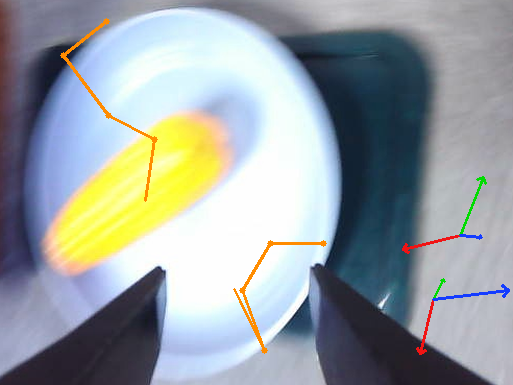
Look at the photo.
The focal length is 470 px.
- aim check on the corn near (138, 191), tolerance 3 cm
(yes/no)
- no
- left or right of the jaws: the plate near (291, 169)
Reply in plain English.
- To grasp the plate near (291, 169), the jaws have to slide right.
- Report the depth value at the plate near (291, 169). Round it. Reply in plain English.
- From the look of it, the plate near (291, 169) is 24 cm from the camera.
